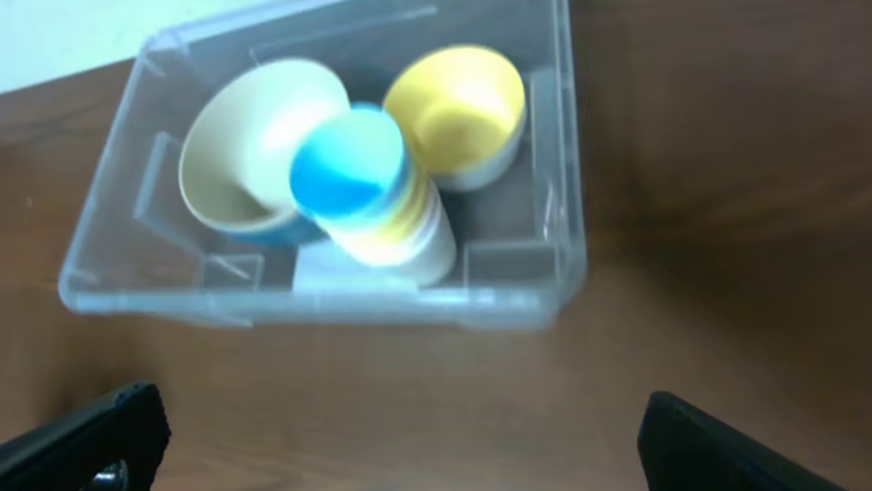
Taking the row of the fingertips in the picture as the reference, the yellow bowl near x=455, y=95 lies above it.
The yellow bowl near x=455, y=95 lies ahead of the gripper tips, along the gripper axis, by 38.3 centimeters.
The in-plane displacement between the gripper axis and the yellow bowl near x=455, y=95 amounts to 5.1 centimeters to the right and 1.0 centimeters up.
